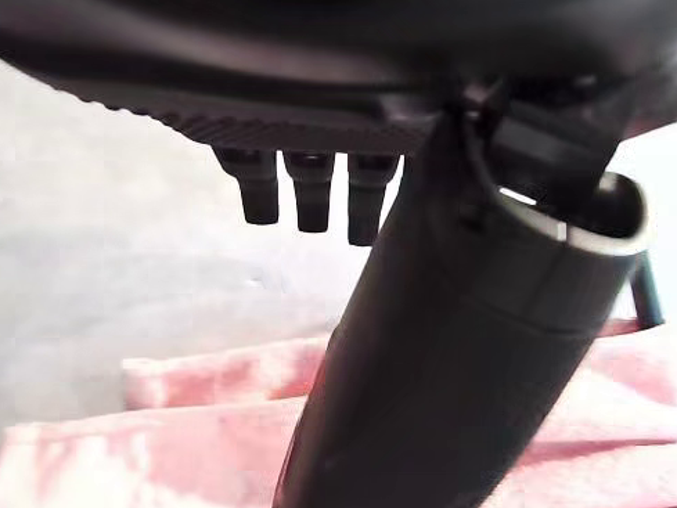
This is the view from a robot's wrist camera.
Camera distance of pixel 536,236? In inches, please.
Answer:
about 1.9 inches
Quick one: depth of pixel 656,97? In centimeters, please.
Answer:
about 5.1 centimeters
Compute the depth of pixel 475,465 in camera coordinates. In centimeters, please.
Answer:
about 6.6 centimeters
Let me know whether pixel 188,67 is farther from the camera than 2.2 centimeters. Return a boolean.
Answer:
true
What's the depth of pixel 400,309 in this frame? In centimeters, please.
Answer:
about 6.1 centimeters
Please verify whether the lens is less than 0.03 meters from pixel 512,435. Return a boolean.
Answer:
false
